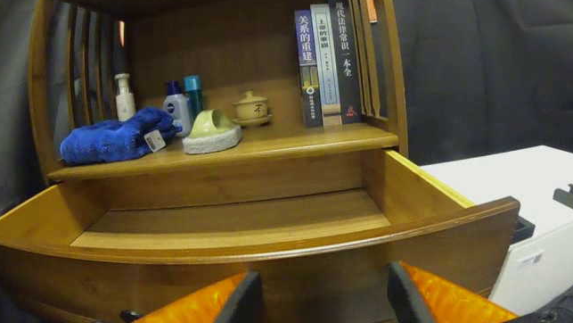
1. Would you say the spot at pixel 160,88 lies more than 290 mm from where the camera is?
yes
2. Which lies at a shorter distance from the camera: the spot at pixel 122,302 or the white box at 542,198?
spot at pixel 122,302
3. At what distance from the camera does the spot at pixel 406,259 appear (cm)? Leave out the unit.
13.6
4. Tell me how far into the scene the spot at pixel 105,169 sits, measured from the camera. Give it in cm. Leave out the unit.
37.5
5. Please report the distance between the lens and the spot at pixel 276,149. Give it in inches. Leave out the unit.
14.1
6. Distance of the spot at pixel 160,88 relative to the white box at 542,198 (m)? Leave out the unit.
0.907
